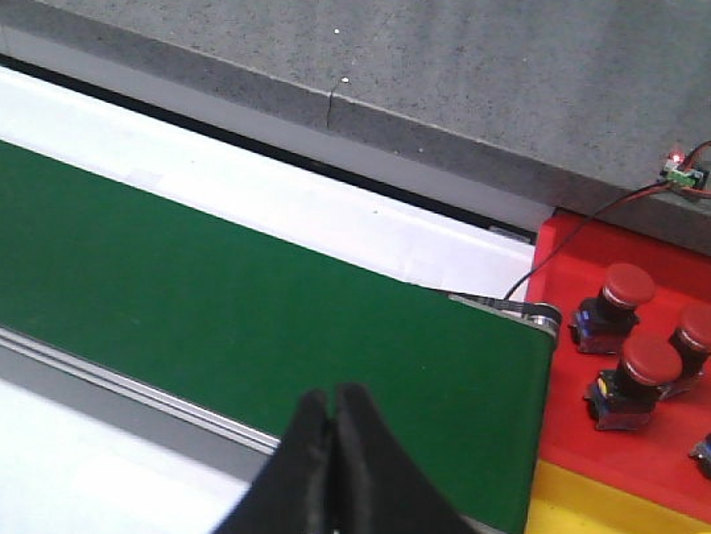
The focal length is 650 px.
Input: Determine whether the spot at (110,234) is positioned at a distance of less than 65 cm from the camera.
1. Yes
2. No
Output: 1. Yes
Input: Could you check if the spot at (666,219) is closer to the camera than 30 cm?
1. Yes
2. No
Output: 2. No
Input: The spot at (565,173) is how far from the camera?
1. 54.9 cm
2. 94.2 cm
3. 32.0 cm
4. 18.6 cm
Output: 1. 54.9 cm
